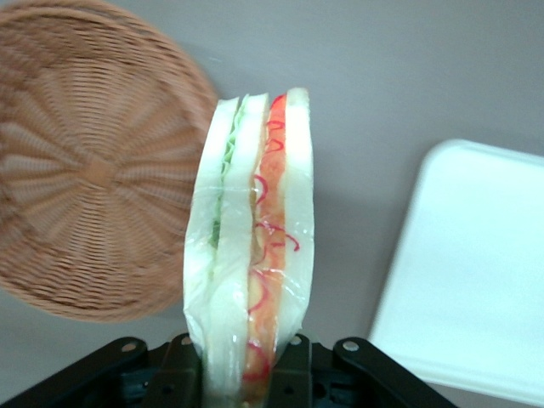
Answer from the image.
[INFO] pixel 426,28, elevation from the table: 0 inches.
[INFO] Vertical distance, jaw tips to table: 8 inches.
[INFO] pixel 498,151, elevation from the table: 0 inches.
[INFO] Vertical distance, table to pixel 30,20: 2 inches.
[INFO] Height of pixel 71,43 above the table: 1 inch.
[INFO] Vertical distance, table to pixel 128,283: 1 inch.
